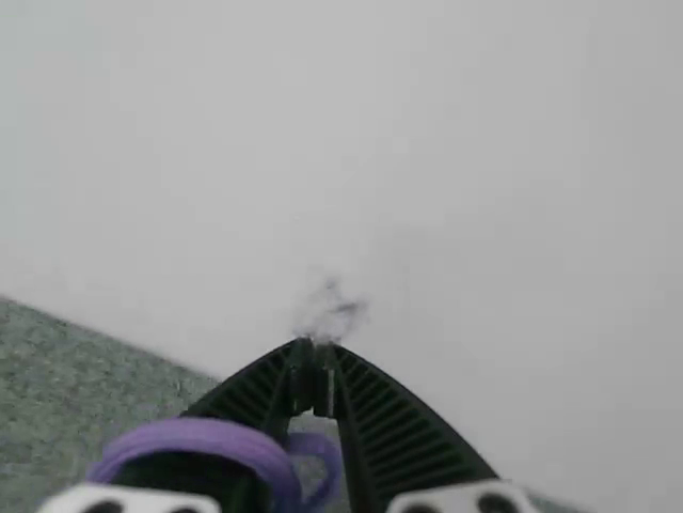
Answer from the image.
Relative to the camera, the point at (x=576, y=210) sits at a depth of 26 centimetres.
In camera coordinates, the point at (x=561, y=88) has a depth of 23 centimetres.
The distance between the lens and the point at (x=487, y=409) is 35 centimetres.
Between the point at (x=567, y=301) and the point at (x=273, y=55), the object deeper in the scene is the point at (x=567, y=301).
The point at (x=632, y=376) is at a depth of 32 centimetres.
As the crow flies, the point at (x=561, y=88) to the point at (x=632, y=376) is 20 centimetres.
